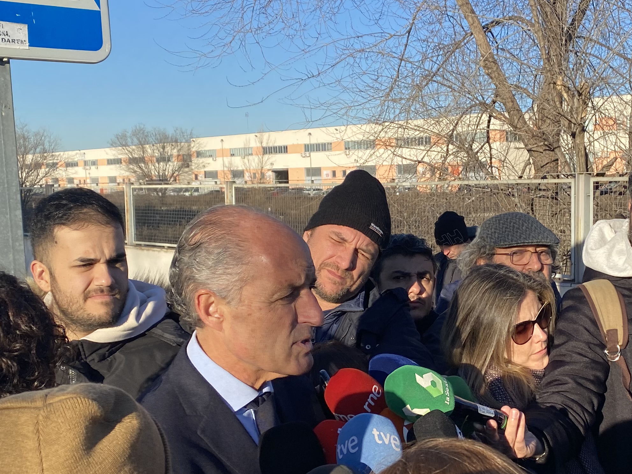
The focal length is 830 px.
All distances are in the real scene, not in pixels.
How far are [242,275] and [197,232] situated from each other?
0.67 ft

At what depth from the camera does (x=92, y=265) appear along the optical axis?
10.4ft

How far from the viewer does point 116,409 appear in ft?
4.31

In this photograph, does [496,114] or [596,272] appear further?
[496,114]

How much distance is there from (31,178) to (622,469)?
3179 cm

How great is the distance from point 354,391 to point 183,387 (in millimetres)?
461

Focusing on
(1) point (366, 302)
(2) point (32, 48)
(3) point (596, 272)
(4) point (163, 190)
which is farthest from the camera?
(4) point (163, 190)

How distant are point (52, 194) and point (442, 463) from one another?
2.30m

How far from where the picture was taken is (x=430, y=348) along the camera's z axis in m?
3.53

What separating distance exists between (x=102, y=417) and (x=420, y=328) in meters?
3.13

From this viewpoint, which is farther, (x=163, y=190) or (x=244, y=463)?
(x=163, y=190)

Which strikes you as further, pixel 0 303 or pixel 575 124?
pixel 575 124

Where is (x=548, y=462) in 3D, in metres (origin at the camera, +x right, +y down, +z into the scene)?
(0.69, 0.67, 2.37)

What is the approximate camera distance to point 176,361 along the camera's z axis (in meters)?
2.25

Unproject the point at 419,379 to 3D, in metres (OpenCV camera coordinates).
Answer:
(0.26, 0.36, 2.06)

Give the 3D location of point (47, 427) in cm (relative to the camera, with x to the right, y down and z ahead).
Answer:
(-38, 27, 123)

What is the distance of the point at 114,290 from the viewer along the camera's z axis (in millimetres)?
3145

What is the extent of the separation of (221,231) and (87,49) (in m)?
0.65

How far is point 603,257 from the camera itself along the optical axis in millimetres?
2959

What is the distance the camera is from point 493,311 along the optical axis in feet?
9.03

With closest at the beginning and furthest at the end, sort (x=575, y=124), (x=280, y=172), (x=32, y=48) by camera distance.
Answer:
(x=32, y=48), (x=575, y=124), (x=280, y=172)

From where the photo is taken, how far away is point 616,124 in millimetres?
8615

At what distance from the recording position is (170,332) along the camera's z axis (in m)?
3.21
